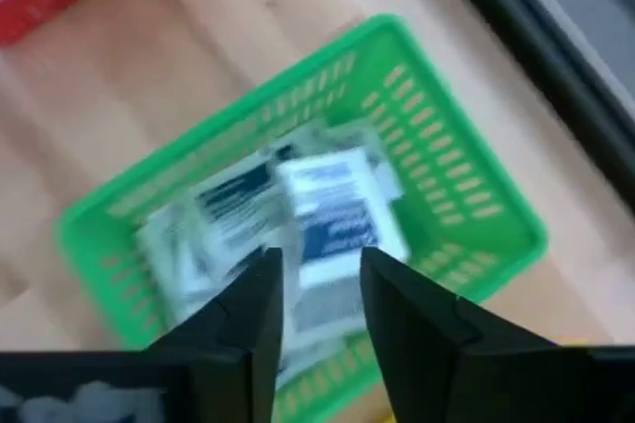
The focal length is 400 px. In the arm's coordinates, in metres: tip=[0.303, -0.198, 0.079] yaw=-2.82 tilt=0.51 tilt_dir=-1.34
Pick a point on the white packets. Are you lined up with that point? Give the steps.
White packets: at (330, 204)
Where the gripper would land: (315, 267)
Offset right in the picture ≈ 0.007 m
Offset up in the picture ≈ 0.025 m
Picture right, in the arm's axes = (cos(yaw), sin(yaw)) = (cos(-2.82), sin(-2.82)) = (-0.949, -0.316)
Picture up, in the arm's axes = (-sin(yaw), cos(yaw)) = (0.316, -0.949)
Move = offset right · picture right + offset up · picture up = 0.007 · (-0.949, -0.316) + 0.025 · (0.316, -0.949) = (0.001, -0.026) m
Goal = tip + move = (0.303, -0.198) + (0.001, -0.026) = (0.304, -0.224) m
Length of the move = √(0.001² + (-0.026)²) = 0.026 m
Lined up (within 0.02 m)? 0.026 ≥ 0.02, so no
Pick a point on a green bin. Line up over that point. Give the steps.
Green bin: at (478, 167)
Where the gripper would land: (315, 267)
Offset right in the picture ≈ 0.066 m
Offset up in the picture ≈ 0.040 m
Picture right, in the arm's axes = (cos(yaw), sin(yaw)) = (cos(-2.82), sin(-2.82)) = (-0.949, -0.316)
Picture up, in the arm's axes = (-sin(yaw), cos(yaw)) = (0.316, -0.949)
Move = offset right · picture right + offset up · picture up = 0.066 · (-0.949, -0.316) + 0.040 · (0.316, -0.949) = (-0.050, -0.059) m
Goal = tip + move = (0.303, -0.198) + (-0.050, -0.059) = (0.253, -0.257) m
Length of the move = √((-0.050)² + (-0.059)²) = 0.077 m
Already lined up (within 0.02 m)? 0.077 ≥ 0.02, so no
